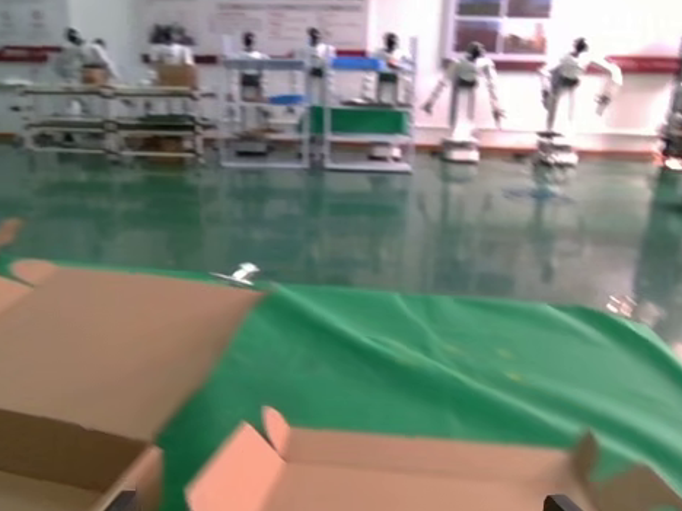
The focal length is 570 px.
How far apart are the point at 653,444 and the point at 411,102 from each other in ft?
15.696

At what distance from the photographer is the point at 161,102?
217.05 inches

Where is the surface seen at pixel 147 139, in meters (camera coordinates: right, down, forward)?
(-1.888, -1.138, 5.556)

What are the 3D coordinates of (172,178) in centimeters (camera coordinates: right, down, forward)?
(-145.2, -66.5, 490.6)

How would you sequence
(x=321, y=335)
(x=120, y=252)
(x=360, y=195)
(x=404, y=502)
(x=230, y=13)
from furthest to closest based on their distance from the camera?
(x=230, y=13) → (x=360, y=195) → (x=120, y=252) → (x=321, y=335) → (x=404, y=502)

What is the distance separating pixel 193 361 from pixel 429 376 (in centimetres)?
25.2

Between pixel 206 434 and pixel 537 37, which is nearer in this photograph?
pixel 206 434

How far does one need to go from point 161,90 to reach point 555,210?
361.5 cm

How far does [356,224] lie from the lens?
12.297ft

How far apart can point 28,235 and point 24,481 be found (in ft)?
10.727

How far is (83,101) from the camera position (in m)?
5.656

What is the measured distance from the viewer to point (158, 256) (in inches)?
118.25

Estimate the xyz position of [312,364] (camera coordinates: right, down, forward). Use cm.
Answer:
(-3.1, 12.0, 62.1)

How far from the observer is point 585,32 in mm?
5226

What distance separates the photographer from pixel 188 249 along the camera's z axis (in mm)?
3128

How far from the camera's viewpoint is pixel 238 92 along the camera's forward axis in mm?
5492

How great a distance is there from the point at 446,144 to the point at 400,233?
199.4 centimetres

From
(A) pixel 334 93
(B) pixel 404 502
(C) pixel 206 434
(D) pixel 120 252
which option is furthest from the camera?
(A) pixel 334 93

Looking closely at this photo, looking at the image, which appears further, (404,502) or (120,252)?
(120,252)

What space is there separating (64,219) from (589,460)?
12.224ft

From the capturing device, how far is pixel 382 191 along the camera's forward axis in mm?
4652

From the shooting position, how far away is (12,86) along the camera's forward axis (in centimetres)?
582.7

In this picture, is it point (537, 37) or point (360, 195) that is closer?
point (360, 195)
